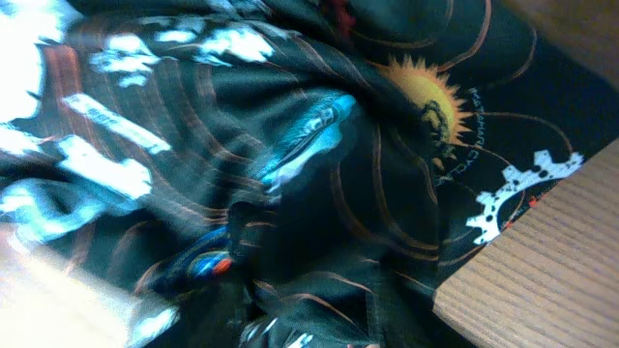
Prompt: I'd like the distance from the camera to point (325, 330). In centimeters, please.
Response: about 9.4cm

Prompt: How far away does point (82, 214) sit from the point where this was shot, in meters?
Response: about 0.132m

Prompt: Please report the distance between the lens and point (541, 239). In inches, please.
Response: about 5.0in

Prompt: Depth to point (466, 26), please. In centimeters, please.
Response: about 9.5cm

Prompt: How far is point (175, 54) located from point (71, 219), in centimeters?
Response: about 8.8cm

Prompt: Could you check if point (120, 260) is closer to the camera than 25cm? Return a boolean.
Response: true

